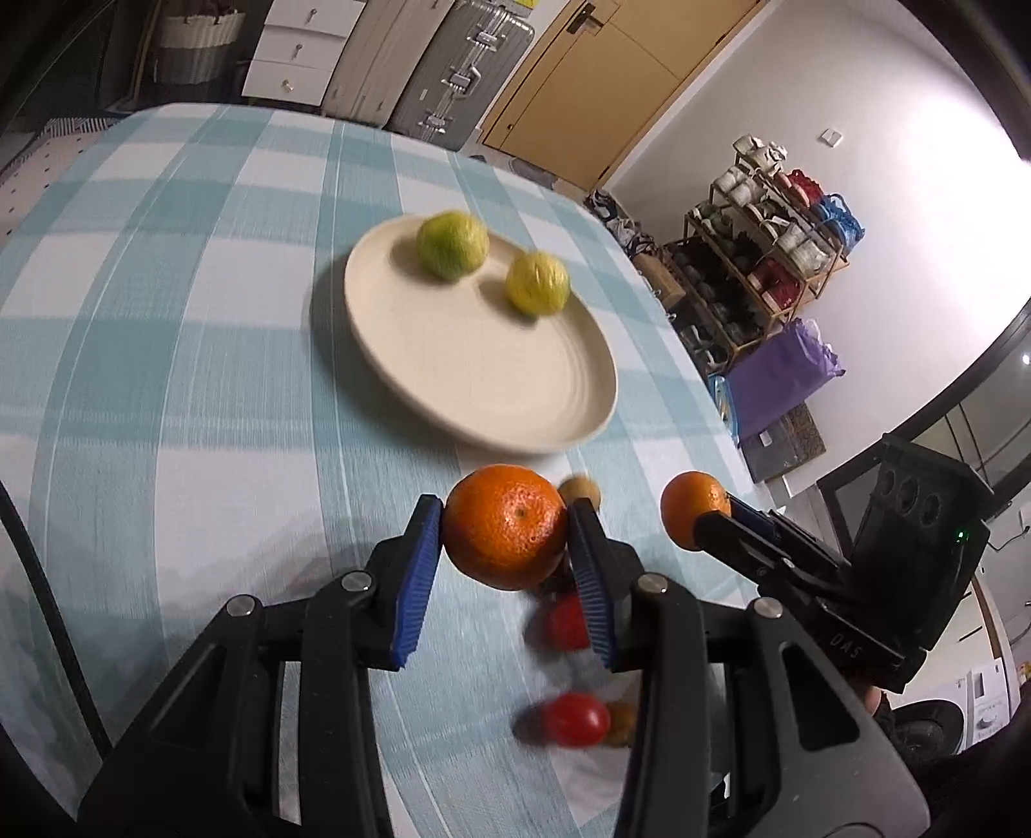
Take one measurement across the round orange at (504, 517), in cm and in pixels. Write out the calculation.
Actual size ~ 3.9 cm
Opposite edges: (499, 590), (509, 464)
Apparent size = sqrt((509 - 499)**2 + (590 - 464)**2) = 126 px
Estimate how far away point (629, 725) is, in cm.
13.5
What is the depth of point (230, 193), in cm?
21.2
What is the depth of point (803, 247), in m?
1.176
